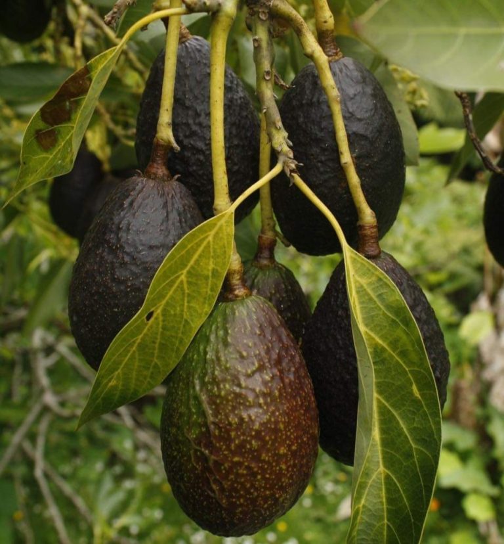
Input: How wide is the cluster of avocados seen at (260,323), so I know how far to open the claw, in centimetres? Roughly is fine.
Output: 16 cm
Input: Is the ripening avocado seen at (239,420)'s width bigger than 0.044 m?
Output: Yes
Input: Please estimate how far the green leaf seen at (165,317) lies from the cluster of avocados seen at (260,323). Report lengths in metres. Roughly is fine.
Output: 0.05 m
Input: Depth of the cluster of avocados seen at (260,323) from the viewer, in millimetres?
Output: 518 mm
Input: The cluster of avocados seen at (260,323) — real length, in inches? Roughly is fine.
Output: 9 in
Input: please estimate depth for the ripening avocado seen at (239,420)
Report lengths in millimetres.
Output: 499 mm
